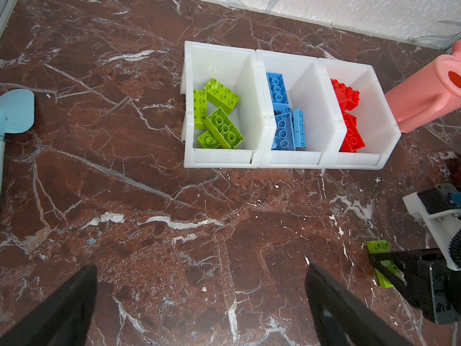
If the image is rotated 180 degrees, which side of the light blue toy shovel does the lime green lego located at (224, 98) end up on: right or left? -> Left.
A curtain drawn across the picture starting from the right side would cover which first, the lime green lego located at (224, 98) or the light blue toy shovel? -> The lime green lego.
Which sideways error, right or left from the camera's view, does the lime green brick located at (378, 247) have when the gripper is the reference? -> Right.
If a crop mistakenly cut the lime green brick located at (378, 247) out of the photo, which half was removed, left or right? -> Right.
